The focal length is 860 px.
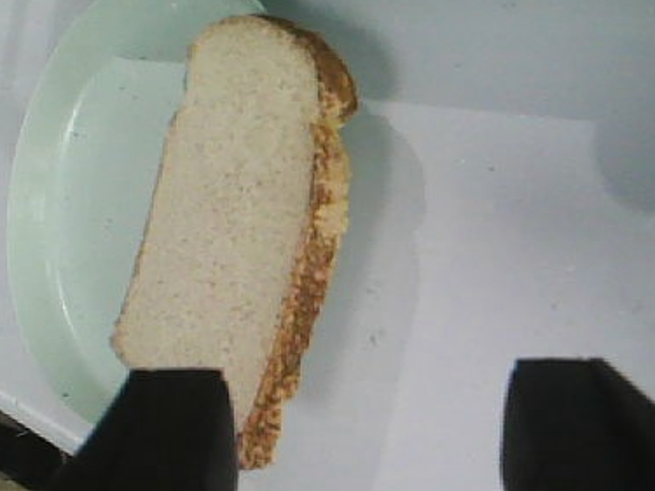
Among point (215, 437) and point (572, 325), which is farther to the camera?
point (572, 325)

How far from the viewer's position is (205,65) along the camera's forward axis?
1.041 ft

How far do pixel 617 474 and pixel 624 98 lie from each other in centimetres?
17.0

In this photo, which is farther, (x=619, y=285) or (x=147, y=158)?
(x=147, y=158)

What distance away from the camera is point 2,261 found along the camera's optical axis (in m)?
0.45

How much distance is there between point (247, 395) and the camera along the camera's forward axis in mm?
283

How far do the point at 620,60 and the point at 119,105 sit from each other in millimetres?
229

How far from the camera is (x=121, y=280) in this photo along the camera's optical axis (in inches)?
14.73

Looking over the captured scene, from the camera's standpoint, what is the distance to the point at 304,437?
0.30 m

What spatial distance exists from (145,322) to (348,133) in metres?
0.11

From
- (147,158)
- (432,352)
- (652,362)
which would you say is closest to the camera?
(652,362)

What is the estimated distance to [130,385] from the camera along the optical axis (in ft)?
0.37

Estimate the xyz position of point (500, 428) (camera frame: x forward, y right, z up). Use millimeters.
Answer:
(255, 51, -54)

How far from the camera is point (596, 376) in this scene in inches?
4.22

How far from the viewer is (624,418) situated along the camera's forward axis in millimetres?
96

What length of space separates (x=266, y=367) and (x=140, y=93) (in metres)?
0.16

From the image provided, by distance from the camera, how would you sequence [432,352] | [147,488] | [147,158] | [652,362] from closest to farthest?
[147,488] < [652,362] < [432,352] < [147,158]

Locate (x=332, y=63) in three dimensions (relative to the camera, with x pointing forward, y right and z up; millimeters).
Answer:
(268, 2, 57)

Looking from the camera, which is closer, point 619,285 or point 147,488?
point 147,488

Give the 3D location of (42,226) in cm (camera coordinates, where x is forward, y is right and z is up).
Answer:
(40.7, -13.3, 0.9)

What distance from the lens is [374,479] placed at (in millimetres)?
282

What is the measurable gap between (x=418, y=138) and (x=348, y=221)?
0.128ft
